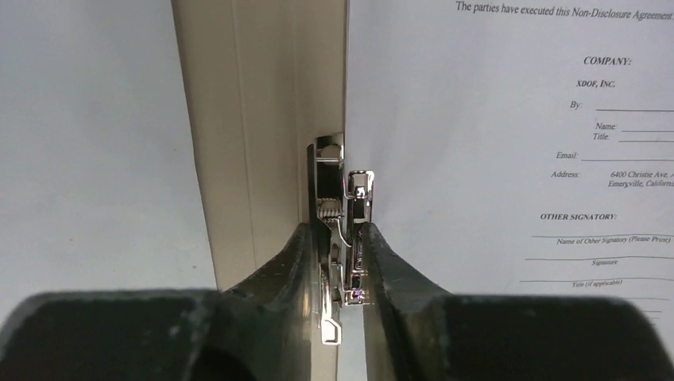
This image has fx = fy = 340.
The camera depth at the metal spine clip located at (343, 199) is 5.3 in.
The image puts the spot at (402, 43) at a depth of 5.0 in.
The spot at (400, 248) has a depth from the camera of 6.4 in.
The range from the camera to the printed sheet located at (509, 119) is 5.6 in.
